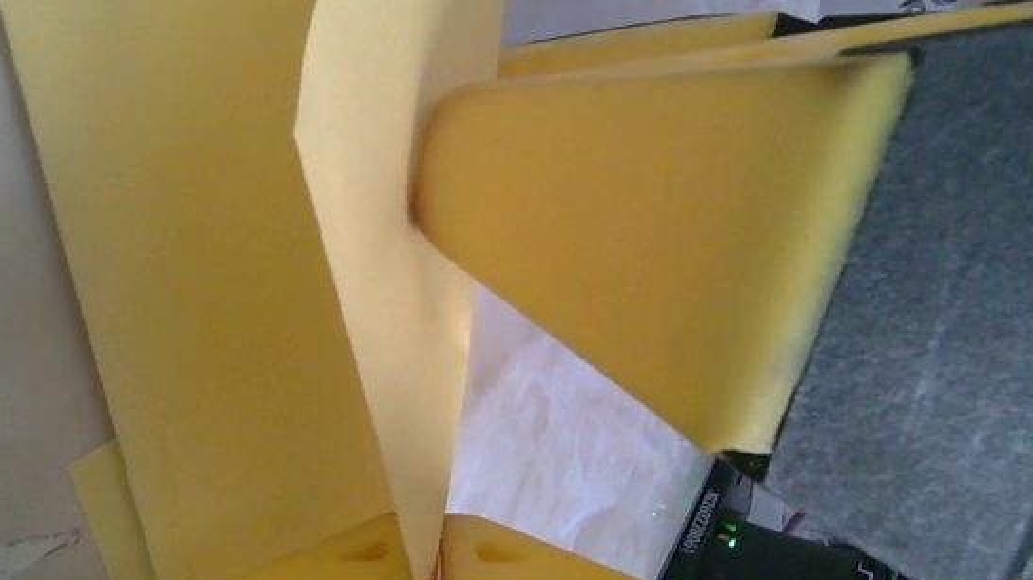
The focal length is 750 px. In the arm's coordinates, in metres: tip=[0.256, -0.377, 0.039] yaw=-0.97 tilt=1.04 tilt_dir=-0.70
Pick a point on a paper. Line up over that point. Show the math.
Paper: pixel (193, 196)
Going straight down, the gripper lands at: (294, 501)
Error right in the image ≈ -0.020 m
Error up in the image ≈ 0.045 m
Image right, in the arm's axes = (cos(yaw), sin(yaw)) = (cos(-0.97), sin(-0.97)) = (0.565, -0.825)
Image up, in the arm's axes = (-sin(yaw), cos(yaw)) = (0.825, 0.565)
Move = error right × image right + error up × image up = -0.020 × (0.565, -0.825) + 0.045 × (0.825, 0.565) = (0.026, 0.042) m
Goal = tip + move = (0.256, -0.377) + (0.026, 0.042) = (0.282, -0.335) m
Distance to move = √(0.026² + 0.042²) = 0.049 m
Already lined up (within 0.02 m)? 0.049 ≥ 0.02, so no
